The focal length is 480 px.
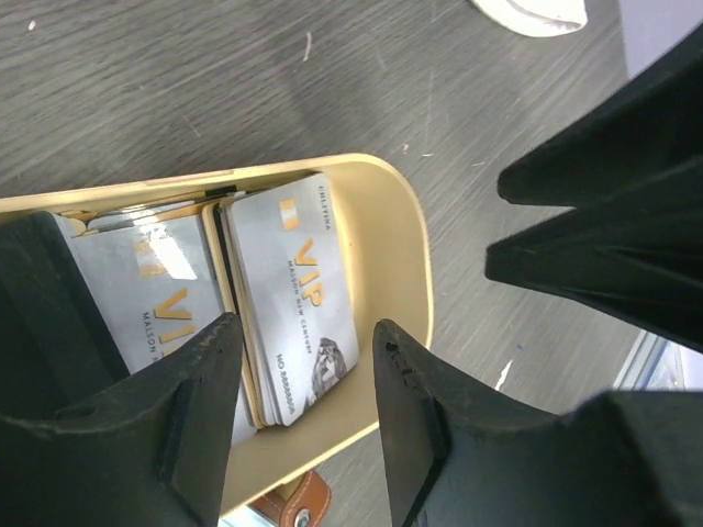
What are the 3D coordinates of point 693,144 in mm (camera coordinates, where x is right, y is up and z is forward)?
(102, 36, 150)

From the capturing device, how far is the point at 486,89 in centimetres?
28.5

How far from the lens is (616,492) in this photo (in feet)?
0.117

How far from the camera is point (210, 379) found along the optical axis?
0.098m

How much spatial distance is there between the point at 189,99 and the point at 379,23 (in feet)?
0.347

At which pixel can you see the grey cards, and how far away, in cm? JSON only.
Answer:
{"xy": [297, 294], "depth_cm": 17.8}

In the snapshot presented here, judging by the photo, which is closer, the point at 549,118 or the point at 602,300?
the point at 602,300

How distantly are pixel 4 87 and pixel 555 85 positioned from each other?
1.090 feet

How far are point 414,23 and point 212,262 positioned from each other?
0.164 metres

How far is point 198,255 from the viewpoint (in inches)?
5.98

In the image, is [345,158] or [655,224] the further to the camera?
[345,158]

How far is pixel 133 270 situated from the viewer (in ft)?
0.453

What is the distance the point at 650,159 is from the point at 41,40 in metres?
0.189

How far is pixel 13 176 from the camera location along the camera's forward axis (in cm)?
12.8

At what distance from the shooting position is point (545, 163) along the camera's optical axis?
169 millimetres

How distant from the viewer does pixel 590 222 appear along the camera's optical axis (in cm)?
13.4

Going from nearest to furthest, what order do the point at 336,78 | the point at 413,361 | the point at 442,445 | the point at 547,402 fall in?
the point at 442,445, the point at 413,361, the point at 336,78, the point at 547,402

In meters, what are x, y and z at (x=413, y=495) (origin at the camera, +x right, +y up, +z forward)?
(0.011, -0.041, 0.085)
